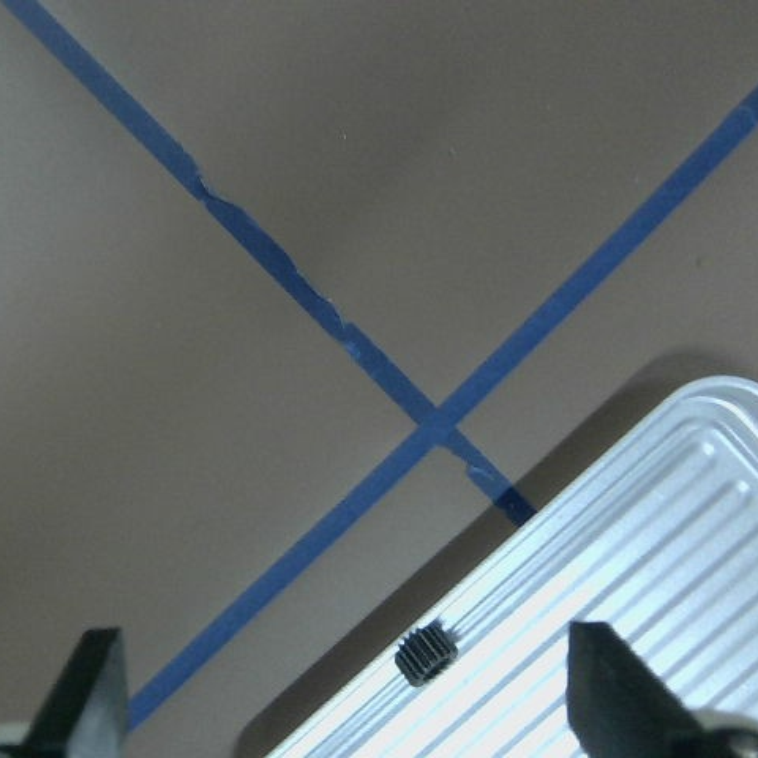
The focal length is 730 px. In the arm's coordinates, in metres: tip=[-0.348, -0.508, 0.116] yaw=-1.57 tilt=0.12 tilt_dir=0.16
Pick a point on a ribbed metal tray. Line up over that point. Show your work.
Ribbed metal tray: pixel (665, 545)
Where the gripper would land: (326, 532)
Gap right in the image ≈ 0.127 m
Gap up in the image ≈ -0.007 m
Image right, in the arm's axes = (cos(yaw), sin(yaw)) = (cos(-1.57), sin(-1.57)) = (0.001, -1.000)
Image up, in the arm's axes = (-sin(yaw), cos(yaw)) = (1.000, 0.001)
Move = gap right · image right + gap up · image up = 0.127 · (0.001, -1.000) + (-0.007) · (1.000, 0.001) = (-0.007, -0.127) m
Target = tip + move = (-0.348, -0.508) + (-0.007, -0.127) = (-0.355, -0.635) m
Distance to move = √((-0.007)² + (-0.127)²) = 0.127 m
Lined up before the move (within 0.02 m)? 0.127 ≥ 0.02, so no
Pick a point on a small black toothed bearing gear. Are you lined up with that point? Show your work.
Small black toothed bearing gear: pixel (427, 651)
Where the gripper would land: (326, 532)
Gap right in the image ≈ 0.035 m
Gap up in the image ≈ -0.040 m
Image right, in the arm's axes = (cos(yaw), sin(yaw)) = (cos(-1.57), sin(-1.57)) = (0.001, -1.000)
Image up, in the arm's axes = (-sin(yaw), cos(yaw)) = (1.000, 0.001)
Move = gap right · image right + gap up · image up = 0.035 · (0.001, -1.000) + (-0.040) · (1.000, 0.001) = (-0.040, -0.035) m
Target = tip + move = (-0.348, -0.508) + (-0.040, -0.035) = (-0.388, -0.543) m
Distance to move = √((-0.040)² + (-0.035)²) = 0.053 m
Lined up (within 0.02 m)? 0.053 ≥ 0.02, so no
